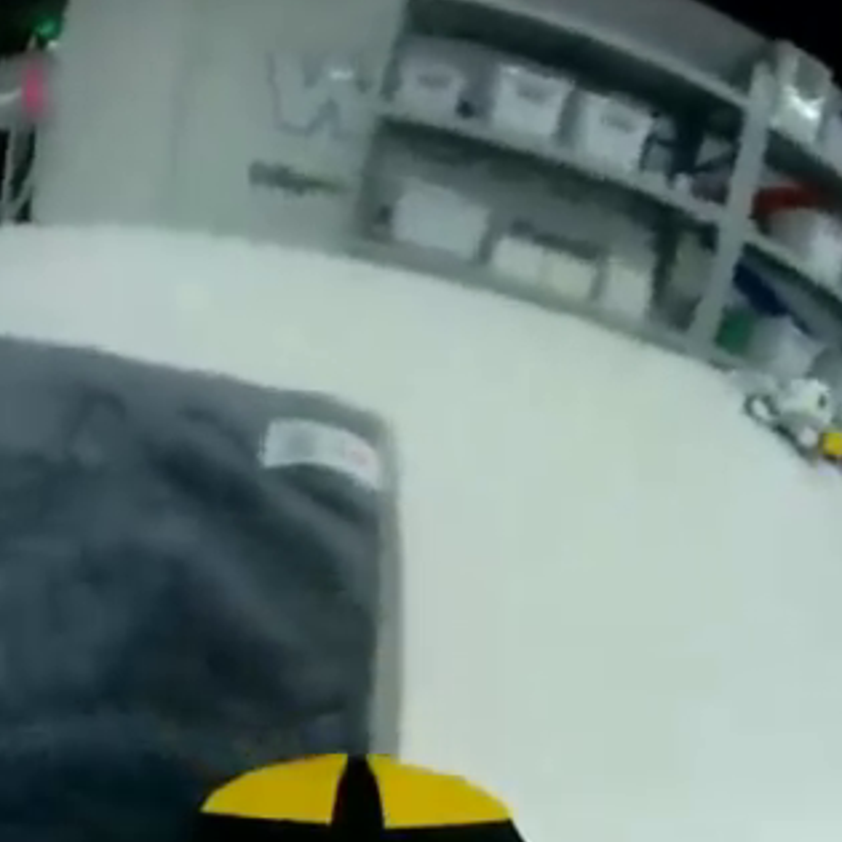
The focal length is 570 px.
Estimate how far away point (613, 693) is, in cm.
15.9
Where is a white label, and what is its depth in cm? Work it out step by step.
Position in the image: (295, 442)
Edge pixels: (266, 439), (381, 462)
Size in the image = √((381 - 266)² + (462 - 439)²) = 117 px
Actual size ≈ 5.1 cm
Distance from the camera = focal length × actual size / size in the image = 570 × 5.1 / 117 = 24.8 cm
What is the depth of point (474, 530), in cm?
23.1
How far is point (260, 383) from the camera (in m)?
0.33
